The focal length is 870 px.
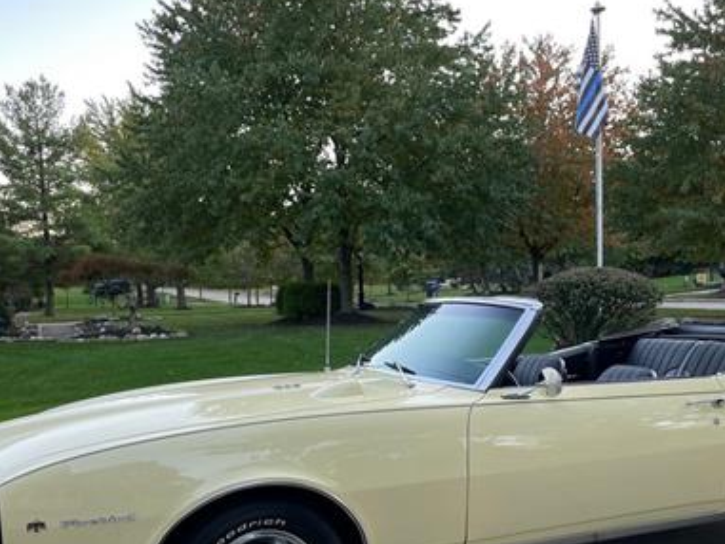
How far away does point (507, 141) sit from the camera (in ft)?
86.1

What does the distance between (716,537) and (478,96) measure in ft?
72.3

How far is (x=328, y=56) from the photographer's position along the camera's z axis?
85.2 ft

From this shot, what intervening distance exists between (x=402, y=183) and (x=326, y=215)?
238cm

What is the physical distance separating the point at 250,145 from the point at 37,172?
14336 millimetres

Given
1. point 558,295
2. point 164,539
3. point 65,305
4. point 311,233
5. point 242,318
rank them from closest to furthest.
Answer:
point 164,539, point 558,295, point 311,233, point 242,318, point 65,305

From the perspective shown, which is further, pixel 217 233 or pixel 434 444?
pixel 217 233

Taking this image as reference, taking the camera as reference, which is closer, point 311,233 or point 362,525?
point 362,525

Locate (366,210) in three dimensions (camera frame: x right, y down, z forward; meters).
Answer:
(0.14, -1.77, 25.43)

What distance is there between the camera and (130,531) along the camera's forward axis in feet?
10.7

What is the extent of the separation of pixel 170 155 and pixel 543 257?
1399 cm

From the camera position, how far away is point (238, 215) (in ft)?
86.7

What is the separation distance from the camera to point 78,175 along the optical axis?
3671cm

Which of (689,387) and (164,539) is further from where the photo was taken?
(689,387)

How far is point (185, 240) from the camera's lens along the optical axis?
90.0ft

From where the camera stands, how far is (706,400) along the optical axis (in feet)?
13.7

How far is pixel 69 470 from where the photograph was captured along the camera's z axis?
10.7 feet

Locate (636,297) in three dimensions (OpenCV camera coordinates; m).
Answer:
(3.97, 0.36, 12.27)

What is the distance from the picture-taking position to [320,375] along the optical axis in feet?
16.0

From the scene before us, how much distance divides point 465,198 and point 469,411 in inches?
856

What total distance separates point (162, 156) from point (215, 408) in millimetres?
23978

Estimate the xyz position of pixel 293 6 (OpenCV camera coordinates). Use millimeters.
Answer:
(-1896, -7563, 25894)

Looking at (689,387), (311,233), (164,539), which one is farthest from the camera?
(311,233)
